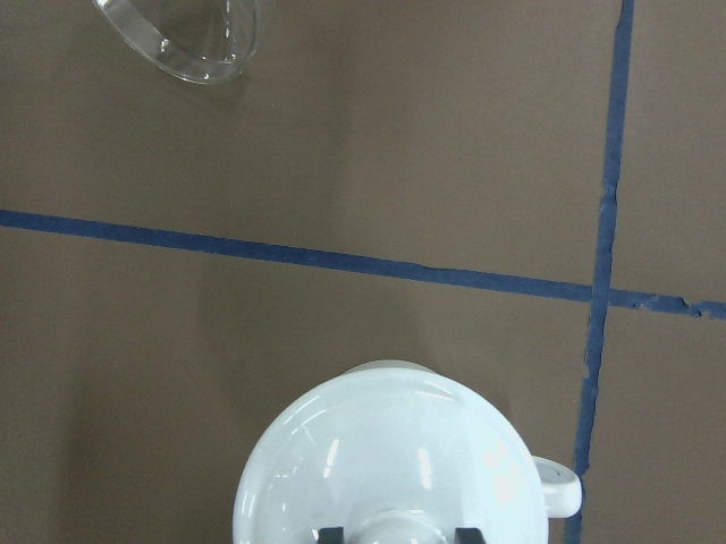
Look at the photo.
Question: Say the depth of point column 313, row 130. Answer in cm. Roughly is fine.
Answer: 30 cm

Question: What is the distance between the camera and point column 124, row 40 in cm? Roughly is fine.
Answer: 30 cm

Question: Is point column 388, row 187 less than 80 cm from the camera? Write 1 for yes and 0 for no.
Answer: 1

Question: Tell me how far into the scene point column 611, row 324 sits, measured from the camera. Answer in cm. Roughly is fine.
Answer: 30 cm

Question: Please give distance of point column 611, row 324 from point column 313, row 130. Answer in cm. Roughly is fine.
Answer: 20 cm

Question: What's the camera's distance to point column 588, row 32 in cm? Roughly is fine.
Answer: 30 cm

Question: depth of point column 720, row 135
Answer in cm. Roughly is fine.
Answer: 30 cm

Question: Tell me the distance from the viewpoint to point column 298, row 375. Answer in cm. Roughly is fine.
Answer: 30 cm

